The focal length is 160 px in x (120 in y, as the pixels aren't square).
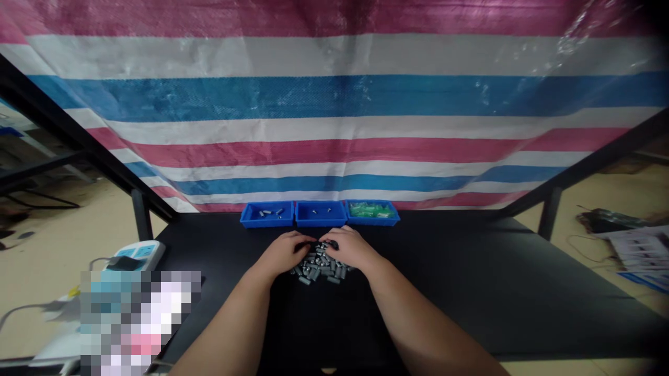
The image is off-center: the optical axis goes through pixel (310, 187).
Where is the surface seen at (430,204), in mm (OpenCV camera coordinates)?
(425, 81, 577)

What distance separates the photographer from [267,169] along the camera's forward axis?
398 mm

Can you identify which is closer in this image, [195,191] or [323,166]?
[323,166]

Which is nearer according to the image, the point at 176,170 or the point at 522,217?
the point at 176,170

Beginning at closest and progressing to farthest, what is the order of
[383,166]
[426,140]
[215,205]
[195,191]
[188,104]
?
[188,104] < [426,140] < [383,166] < [195,191] < [215,205]

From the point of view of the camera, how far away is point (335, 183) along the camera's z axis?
0.457 m

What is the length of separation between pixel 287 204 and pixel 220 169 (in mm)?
246

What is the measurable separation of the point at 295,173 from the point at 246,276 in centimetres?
29.9

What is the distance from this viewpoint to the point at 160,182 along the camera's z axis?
0.582m

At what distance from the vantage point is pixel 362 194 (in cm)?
50.3

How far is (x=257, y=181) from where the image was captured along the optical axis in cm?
44.3

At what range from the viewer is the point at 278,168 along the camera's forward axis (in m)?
0.399

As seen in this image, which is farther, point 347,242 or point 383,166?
point 383,166

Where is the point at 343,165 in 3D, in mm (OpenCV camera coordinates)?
(84, -73, 407)

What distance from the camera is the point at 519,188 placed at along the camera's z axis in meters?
0.567

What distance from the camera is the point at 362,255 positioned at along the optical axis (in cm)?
33.1

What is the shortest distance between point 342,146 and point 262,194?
0.968 feet

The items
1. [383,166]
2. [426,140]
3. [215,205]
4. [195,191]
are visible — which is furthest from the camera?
[215,205]

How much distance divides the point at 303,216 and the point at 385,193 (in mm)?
270

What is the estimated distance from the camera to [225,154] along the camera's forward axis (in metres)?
0.351

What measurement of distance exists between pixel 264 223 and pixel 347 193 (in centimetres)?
26.9

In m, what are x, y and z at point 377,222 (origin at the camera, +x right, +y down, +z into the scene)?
(0.195, 0.131, 0.467)

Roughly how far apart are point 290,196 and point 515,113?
54.0 cm
